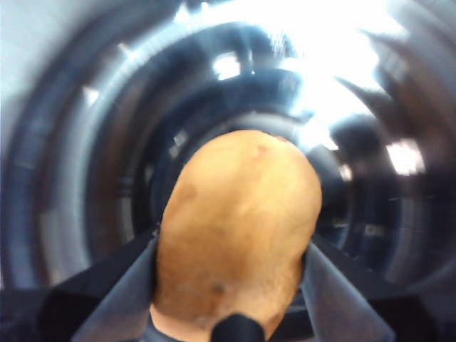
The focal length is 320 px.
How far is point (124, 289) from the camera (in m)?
0.088
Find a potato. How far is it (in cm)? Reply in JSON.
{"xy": [243, 209], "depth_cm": 9.7}
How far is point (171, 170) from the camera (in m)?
0.203
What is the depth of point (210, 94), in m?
0.189
